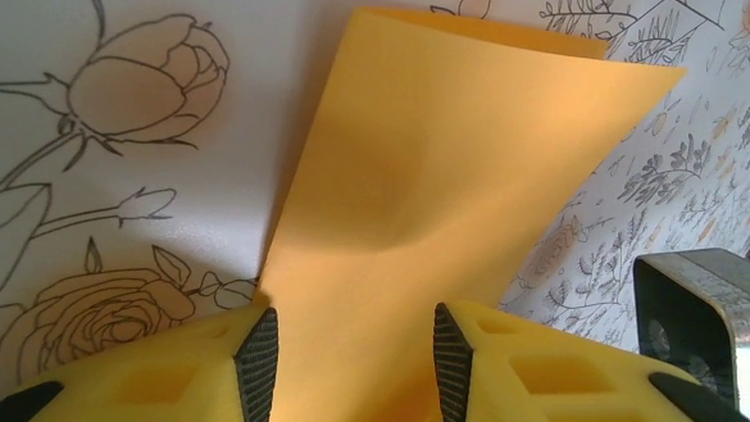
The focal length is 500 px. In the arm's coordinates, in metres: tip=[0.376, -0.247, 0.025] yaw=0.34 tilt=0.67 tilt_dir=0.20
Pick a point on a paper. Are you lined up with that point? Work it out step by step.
Paper: at (442, 166)
Where the gripper would land if lowered straight down: (325, 294)
Gap right in the image ≈ 0.028 m
Gap up in the image ≈ 0.021 m
Image right, in the arm's axes = (cos(yaw), sin(yaw)) = (cos(0.34), sin(0.34)) = (0.943, 0.333)
Image up, in the arm's axes = (-sin(yaw), cos(yaw)) = (-0.333, 0.943)
Move = gap right · image right + gap up · image up = 0.028 · (0.943, 0.333) + 0.021 · (-0.333, 0.943) = (0.019, 0.029) m
Target = tip + move = (0.376, -0.247) + (0.019, 0.029) = (0.395, -0.218) m
Length of the move = √(0.019² + 0.029²) = 0.035 m
Lined up (within 0.02 m)? 0.035 ≥ 0.02, so no
